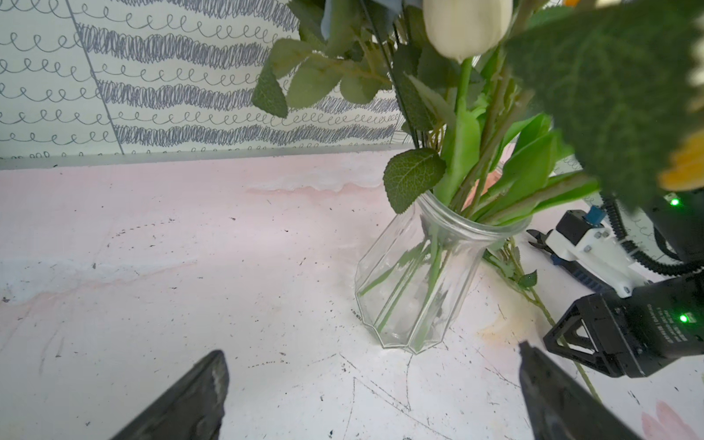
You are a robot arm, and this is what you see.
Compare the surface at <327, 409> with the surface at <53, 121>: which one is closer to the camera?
The surface at <327, 409>
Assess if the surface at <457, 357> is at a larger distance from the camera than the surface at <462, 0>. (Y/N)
Y
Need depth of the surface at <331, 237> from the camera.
15.0 inches
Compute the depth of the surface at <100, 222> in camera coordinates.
13.1 inches
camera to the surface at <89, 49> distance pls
12.8 inches
